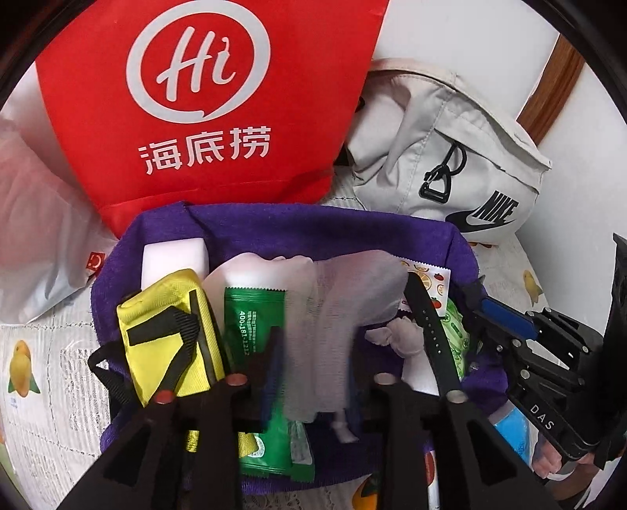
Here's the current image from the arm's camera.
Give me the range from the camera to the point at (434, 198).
The depth is 20.6 cm.

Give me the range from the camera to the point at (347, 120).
The depth is 15.8 cm.

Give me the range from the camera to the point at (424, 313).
The depth is 18.3 cm.

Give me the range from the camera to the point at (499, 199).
The depth is 20.6 cm.

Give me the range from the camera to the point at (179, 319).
The depth is 10.5 cm.

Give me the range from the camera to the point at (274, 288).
The depth is 14.0 cm.

